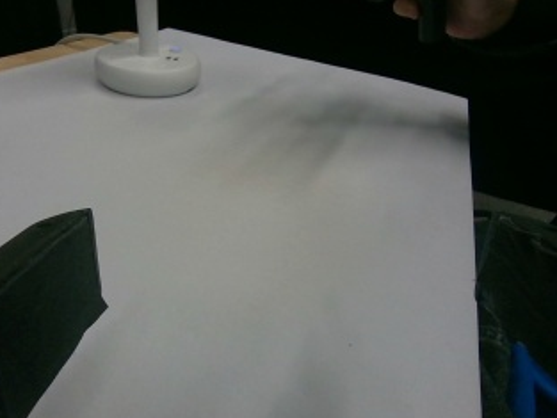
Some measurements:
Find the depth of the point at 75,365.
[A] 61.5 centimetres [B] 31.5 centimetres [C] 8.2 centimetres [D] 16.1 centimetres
D
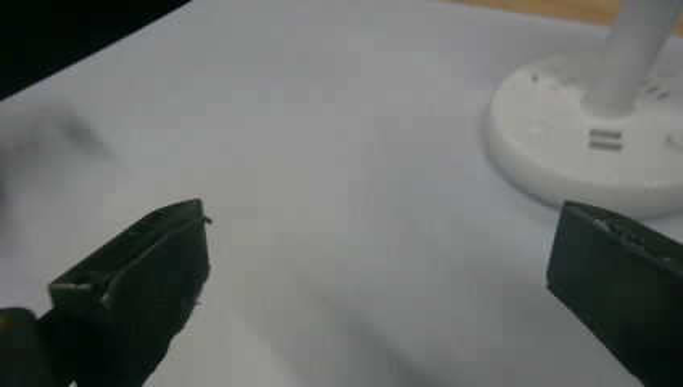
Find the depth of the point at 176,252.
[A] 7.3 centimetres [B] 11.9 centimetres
A
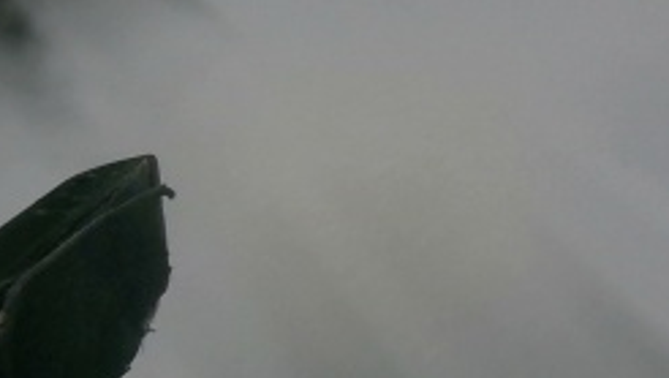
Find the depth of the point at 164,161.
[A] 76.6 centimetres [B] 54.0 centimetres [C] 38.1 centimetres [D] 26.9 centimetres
D
